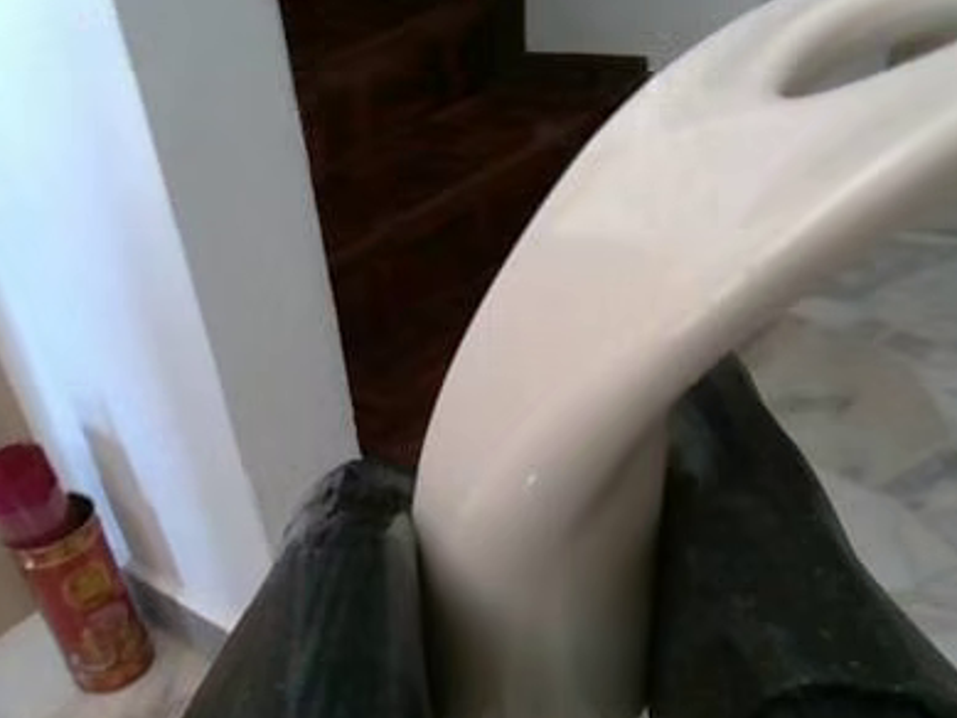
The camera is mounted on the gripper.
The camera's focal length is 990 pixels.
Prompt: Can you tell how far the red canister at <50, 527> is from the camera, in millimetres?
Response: That's 1016 millimetres.

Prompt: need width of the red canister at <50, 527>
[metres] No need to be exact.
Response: About 0.09 metres.

